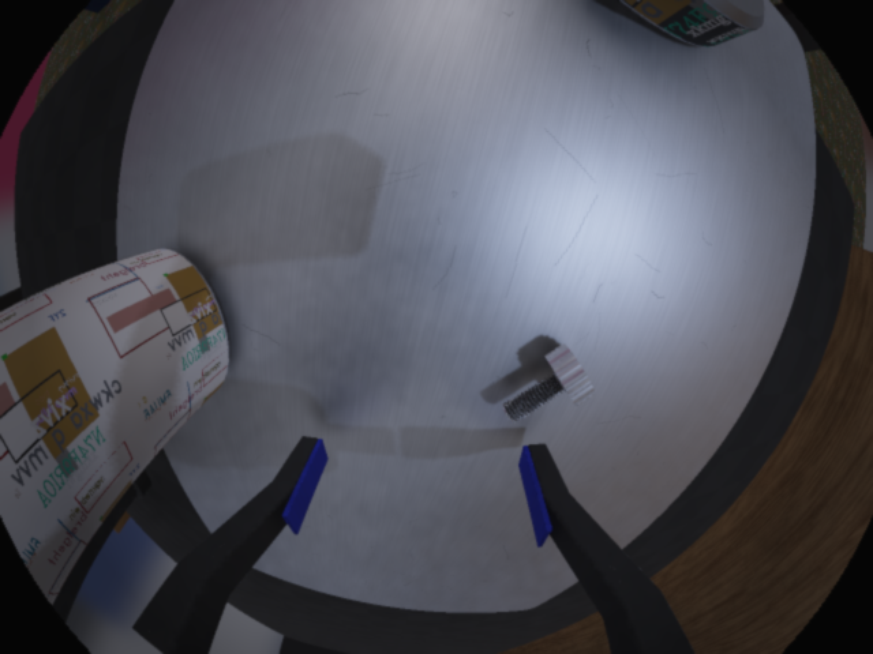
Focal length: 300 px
Gripper needs to go left or right to reach the bolt near 549,388?
A: right B: left
A: right
How much do I need to move up or down, in my own frame, to center the gripper on the bolt near 549,388?
A: down 3.1 cm B: up 3.1 cm
B: up 3.1 cm
Would the gripper have to move left or right to meet point 693,151?
A: right B: left
A: right
Is the target, point 461,206, left or right of where the fingers are?
A: right B: left
A: right
How far forward of the tool tip is point 693,151, along the tool axis?
0.9 cm
Along the direction of approach, how far does point 461,206 lie ahead of the tips?
0.9 cm
Is the gripper lined up with point 431,517 to within 3 cm?
A: No B: Yes
A: No
